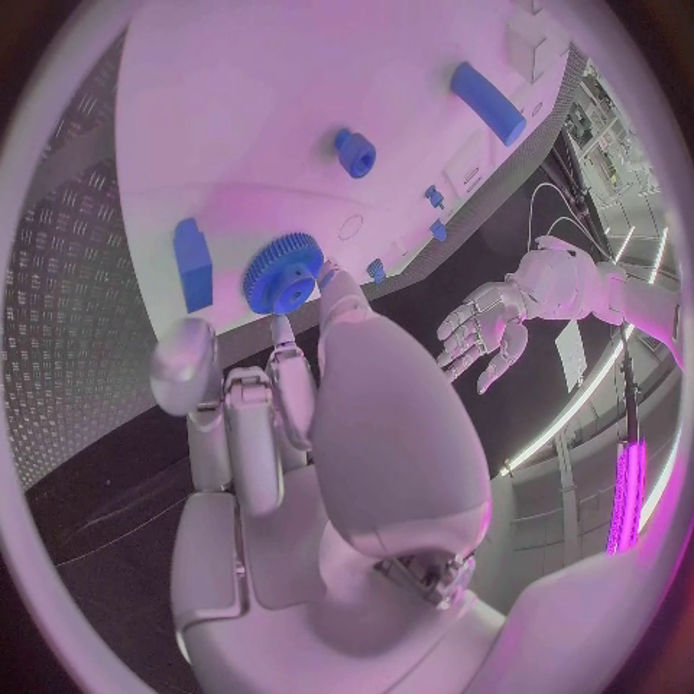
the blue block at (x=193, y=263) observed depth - 54mm
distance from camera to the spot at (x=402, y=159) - 99mm
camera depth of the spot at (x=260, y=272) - 105mm
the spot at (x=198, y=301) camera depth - 66mm
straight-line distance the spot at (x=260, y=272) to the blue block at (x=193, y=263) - 52mm
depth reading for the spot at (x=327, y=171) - 75mm
